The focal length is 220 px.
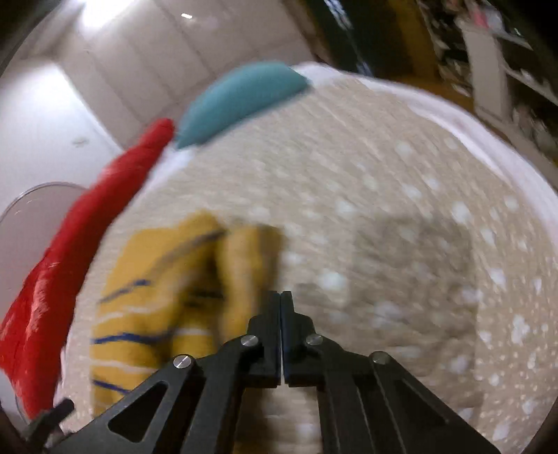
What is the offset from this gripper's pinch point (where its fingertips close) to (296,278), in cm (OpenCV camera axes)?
(1.4, -0.8, 3.0)

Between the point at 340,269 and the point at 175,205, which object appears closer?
the point at 340,269

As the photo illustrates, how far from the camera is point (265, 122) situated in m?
0.410

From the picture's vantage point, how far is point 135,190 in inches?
26.73

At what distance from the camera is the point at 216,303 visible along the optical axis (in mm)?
155

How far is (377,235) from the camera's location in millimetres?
146

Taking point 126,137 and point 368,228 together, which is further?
point 126,137

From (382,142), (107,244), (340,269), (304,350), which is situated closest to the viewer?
(304,350)

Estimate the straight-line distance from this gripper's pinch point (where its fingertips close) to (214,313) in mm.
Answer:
54

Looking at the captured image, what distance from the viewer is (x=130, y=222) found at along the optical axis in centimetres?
45.4

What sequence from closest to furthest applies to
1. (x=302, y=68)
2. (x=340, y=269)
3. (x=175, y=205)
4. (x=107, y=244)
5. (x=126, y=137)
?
(x=340, y=269) → (x=175, y=205) → (x=107, y=244) → (x=302, y=68) → (x=126, y=137)

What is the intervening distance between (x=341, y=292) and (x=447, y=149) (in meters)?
0.181

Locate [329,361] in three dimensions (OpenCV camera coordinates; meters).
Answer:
(0.019, 0.043, 0.066)

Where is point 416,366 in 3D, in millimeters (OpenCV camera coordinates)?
(78, 70, 84)

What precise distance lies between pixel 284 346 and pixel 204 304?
0.310 ft

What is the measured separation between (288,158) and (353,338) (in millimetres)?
232

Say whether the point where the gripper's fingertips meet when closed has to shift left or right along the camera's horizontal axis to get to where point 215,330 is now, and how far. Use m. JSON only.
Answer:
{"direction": "left", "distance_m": 0.044}

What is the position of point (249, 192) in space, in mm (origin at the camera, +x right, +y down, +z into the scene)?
(-32, -60, 263)

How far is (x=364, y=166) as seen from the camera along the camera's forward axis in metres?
0.193

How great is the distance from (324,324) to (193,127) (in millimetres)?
598

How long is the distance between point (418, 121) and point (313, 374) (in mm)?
279

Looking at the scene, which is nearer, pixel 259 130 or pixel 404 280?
pixel 404 280

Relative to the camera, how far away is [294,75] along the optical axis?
0.421 metres

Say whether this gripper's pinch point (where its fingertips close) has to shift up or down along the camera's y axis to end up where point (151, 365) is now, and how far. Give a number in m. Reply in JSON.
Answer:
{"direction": "down", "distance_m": 0.051}

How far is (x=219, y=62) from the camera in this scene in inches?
52.14

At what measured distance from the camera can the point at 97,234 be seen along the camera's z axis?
51.5cm

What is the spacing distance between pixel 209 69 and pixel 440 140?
6.508 feet
